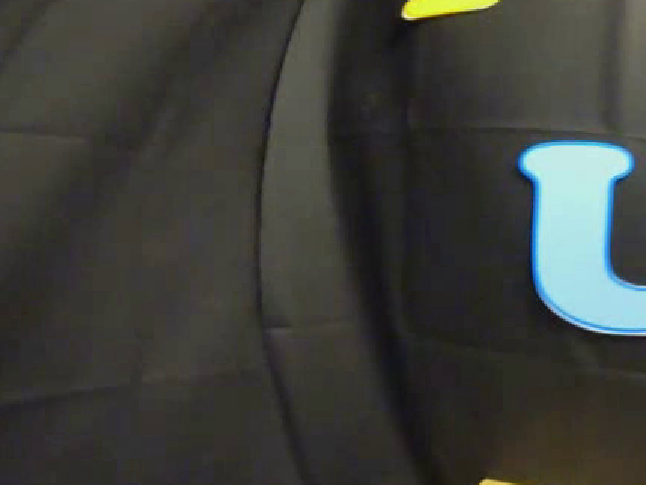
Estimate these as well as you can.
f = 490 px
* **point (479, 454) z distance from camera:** 74.9 centimetres
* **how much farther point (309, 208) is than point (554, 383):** 22.2 centimetres
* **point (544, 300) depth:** 64.9 centimetres
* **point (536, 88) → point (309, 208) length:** 43.6 centimetres
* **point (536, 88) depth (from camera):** 65.6 centimetres
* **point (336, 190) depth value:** 87.5 centimetres
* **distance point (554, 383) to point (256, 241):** 56.8 centimetres
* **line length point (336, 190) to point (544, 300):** 42.9 centimetres
